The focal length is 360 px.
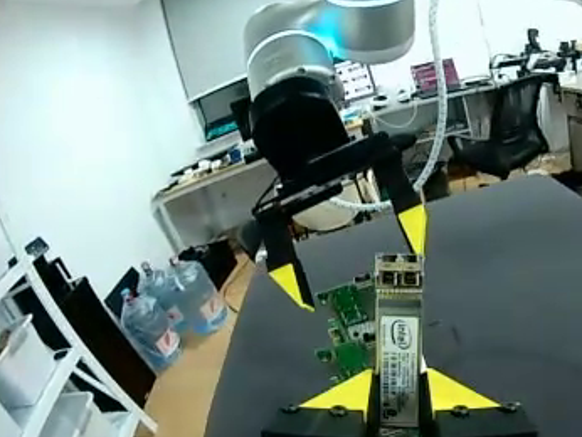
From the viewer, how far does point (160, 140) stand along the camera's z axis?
3.060m

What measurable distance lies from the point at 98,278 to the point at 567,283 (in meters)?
2.448

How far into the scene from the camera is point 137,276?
245.0 cm

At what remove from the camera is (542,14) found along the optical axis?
2.118 meters

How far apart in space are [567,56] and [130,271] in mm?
3249

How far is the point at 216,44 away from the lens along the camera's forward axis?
3.038m

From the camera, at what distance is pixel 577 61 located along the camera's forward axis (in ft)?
4.885

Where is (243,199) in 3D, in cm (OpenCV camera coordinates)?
(-47.2, -18.7, 343.0)

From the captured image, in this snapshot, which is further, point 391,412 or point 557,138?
point 557,138

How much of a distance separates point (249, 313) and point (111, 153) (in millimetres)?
2375

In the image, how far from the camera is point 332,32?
35.8 centimetres

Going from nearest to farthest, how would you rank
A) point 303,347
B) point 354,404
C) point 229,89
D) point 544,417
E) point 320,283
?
point 354,404 < point 544,417 < point 303,347 < point 320,283 < point 229,89

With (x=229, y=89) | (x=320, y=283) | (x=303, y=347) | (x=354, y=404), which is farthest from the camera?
(x=229, y=89)

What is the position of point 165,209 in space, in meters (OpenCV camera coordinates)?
(-1.086, -0.088, 2.906)

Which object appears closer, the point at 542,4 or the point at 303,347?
the point at 303,347

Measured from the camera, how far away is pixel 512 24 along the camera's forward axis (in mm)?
2260

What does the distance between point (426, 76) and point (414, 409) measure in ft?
9.263

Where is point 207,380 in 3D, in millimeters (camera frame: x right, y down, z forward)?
(-474, 802, 1662)

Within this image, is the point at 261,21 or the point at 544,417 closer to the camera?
the point at 544,417

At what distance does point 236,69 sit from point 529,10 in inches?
105.14

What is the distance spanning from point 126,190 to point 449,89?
2549 millimetres

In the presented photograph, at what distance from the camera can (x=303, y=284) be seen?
0.274 metres

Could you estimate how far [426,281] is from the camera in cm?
50.2
